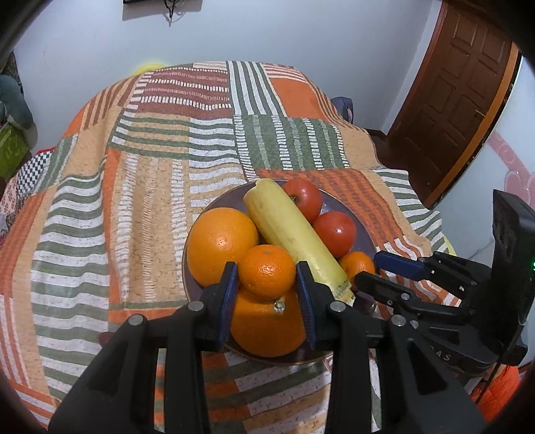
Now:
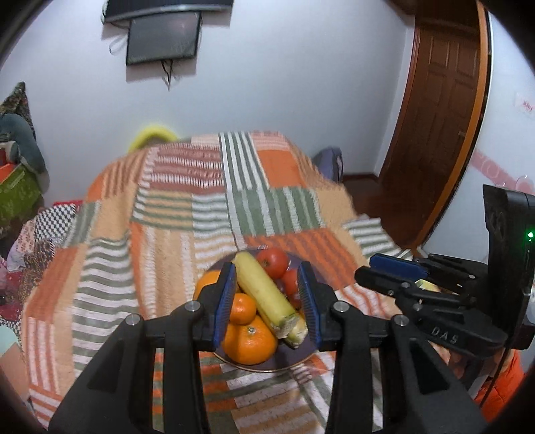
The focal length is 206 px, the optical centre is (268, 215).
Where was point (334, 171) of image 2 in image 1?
hidden
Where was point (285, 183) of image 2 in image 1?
[303, 114]
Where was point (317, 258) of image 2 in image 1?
[349, 200]
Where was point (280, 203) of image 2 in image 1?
[299, 133]
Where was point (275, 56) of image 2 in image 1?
out of view
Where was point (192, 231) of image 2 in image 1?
[188, 159]
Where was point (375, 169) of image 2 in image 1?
[382, 128]
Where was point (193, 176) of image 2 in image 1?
[193, 98]
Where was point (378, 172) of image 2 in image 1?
[386, 131]
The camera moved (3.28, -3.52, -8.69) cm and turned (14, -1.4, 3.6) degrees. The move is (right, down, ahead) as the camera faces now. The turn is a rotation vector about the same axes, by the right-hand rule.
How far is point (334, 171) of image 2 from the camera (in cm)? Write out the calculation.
Same point in image 1: hidden, so can't triangulate
Depth: about 142.9 cm
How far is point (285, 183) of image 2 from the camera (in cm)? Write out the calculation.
Same point in image 1: (303, 114)
Lens distortion: too large to triangulate
Depth: about 51.0 cm
